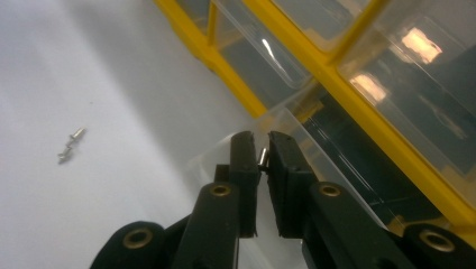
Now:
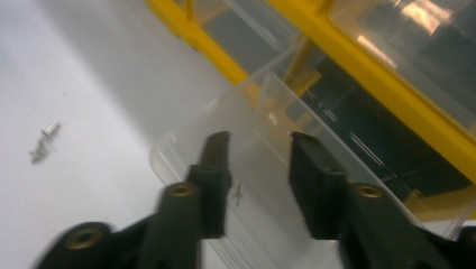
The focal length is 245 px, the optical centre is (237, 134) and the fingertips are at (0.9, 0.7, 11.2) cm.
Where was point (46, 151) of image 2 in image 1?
[72, 153]
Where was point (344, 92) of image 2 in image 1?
[342, 122]
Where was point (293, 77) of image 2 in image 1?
[300, 107]
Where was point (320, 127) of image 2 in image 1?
[318, 151]
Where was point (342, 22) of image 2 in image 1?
[347, 74]
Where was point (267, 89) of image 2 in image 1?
[280, 120]
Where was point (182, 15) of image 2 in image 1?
[203, 40]
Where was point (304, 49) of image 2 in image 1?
[313, 88]
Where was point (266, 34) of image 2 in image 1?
[282, 72]
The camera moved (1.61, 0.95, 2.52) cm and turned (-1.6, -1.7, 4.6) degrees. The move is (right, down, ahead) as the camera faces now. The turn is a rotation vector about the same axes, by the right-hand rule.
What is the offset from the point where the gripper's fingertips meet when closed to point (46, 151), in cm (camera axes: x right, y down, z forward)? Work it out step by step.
In image 1: (72, 153)
Lens distortion: small
Corrected for the turn = (72, 153) rotated by (1.6, 1.7, -4.6) degrees = (84, 158)
Shift in x = 84 − 46 = 38 px
Pixels from centre = 84 − 237 = -153 px
Depth = (focal length × move right − pixels from centre × move ahead) ÷ shift = (245 × 1.61 − (-153) × 2.52) ÷ 38 = (394.45 − (-385.56)) ÷ 38 = 780.01 ÷ 38 = 20.5 cm
Right of the camera ≈ -16.2 cm
Down from the camera ≈ 1.4 cm
From the fingertips = (right, down, depth) − fingertips = (-16.2, 1.4, 20.5) − (0.9, 0.7, 11.2) = (-17.1, 0.7, 9.3) cm
Is that point where the fingertips would close? no
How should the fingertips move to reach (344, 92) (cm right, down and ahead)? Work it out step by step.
In image 1: (342, 122)
Lens distortion: small
Corrected for the turn = (342, 122) rotated by (1.6, 1.7, -4.6) degrees = (349, 106)
Shift in y = 106 − 92 = 14 px
Pixels from centre = 106 − 134 = -28 px
Depth = (focal length × move down − pixels from centre × move ahead) ÷ shift = (245 × 0.95 − (-28) × 2.52) ÷ 14 = (232.75 − (-70.56)) ÷ 14 = 303.31 ÷ 14 = 21.7 cm
Right of the camera = (x − centre x) × depth ÷ focal length = (344 − 237) × 21.7 ÷ 245 = 9.5 cm
Down from the camera = (y − centre y) × depth ÷ focal length = (92 − 134) × 21.7 ÷ 245 = -3.7 cm
From the fingertips = (right, down, depth) − fingertips = (9.5, -3.7, 21.7) − (0.9, 0.7, 11.2) = (8.6, -4.4, 10.5) cm
Is that point where the fingertips would close? no
